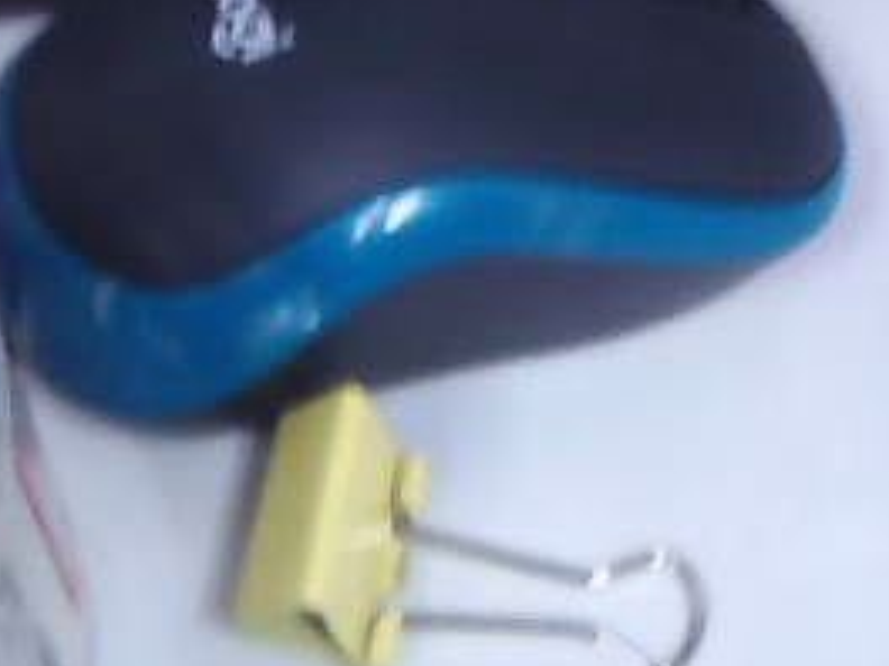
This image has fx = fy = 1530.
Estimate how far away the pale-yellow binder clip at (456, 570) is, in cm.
15.7
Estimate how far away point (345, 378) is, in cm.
16.2
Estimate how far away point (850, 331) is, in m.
0.177
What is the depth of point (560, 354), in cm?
17.7
